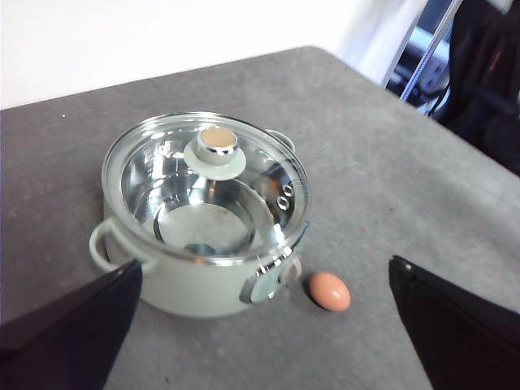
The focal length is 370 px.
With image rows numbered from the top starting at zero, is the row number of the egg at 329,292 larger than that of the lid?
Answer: Yes.
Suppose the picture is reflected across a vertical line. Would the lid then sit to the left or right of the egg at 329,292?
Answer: Right.
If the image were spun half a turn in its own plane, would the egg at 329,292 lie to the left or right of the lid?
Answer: Left.
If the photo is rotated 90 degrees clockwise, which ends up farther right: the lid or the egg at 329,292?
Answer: The lid.
